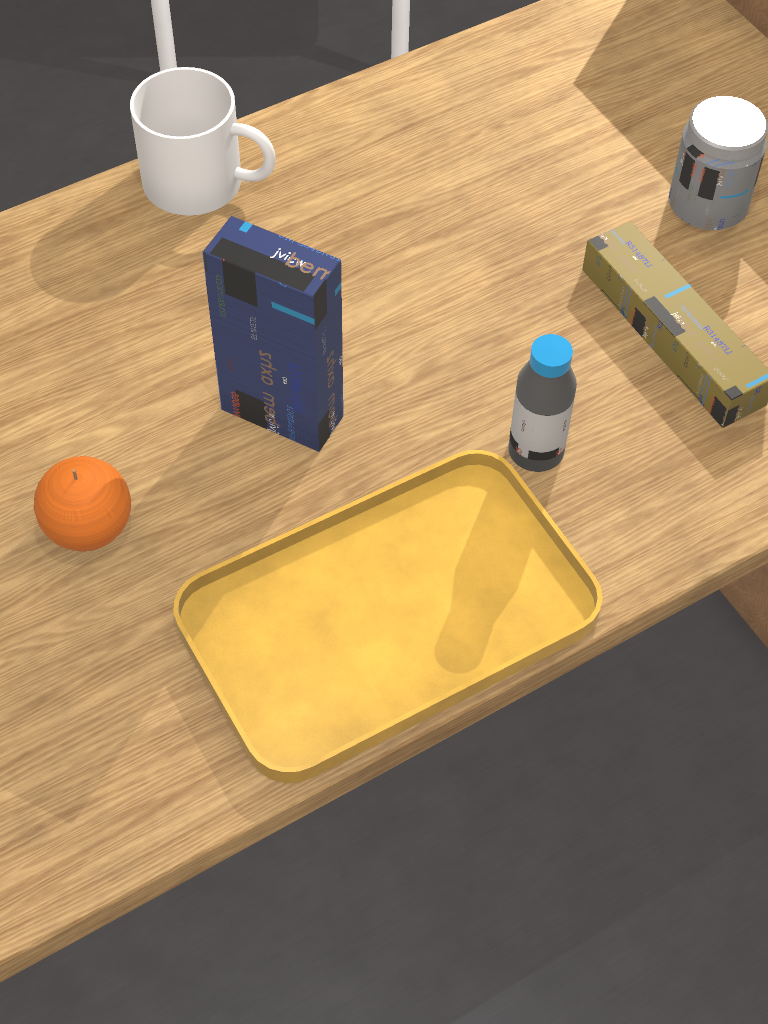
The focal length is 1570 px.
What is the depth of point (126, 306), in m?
1.305
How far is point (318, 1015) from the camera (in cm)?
176.0
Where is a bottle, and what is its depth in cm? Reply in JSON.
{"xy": [543, 405], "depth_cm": 114.7}
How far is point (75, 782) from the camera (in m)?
1.068
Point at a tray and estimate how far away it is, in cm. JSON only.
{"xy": [384, 613], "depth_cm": 114.1}
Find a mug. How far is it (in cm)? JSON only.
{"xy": [197, 159], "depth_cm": 131.1}
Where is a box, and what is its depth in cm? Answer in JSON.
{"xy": [677, 324], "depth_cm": 125.3}
